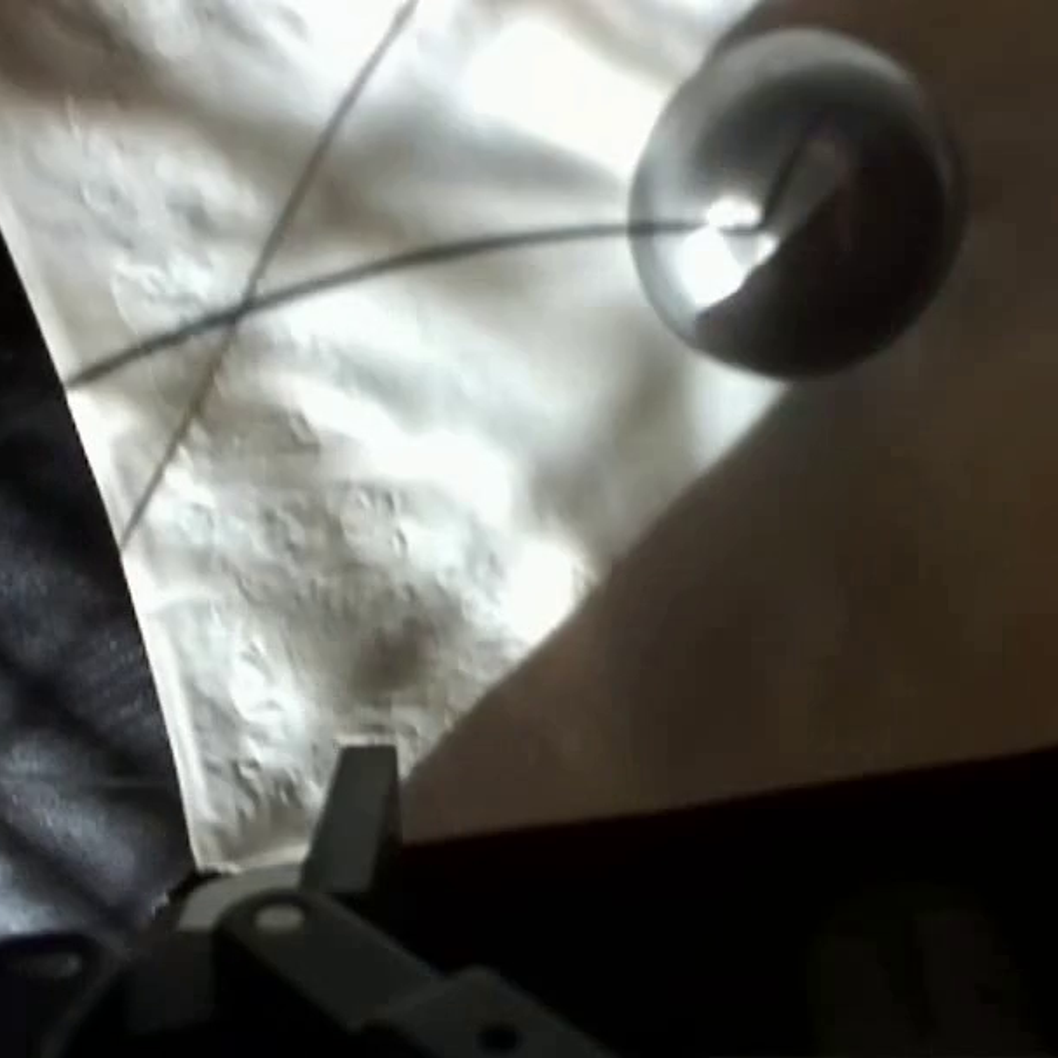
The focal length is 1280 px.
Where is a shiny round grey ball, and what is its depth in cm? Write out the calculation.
Location: (799, 189)
Edge pixels: (652, 132), (942, 277)
Span in the image = √((942 - 652)² + (277 - 132)²) = 324 px
Actual span ≈ 4.2 cm
Distance from the camera = focal length · actual span / span in the image = 1280 · 4.2 / 324 = 16.6 cm
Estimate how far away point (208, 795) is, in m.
0.20
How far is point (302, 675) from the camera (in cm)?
19.7
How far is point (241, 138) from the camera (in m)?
0.17
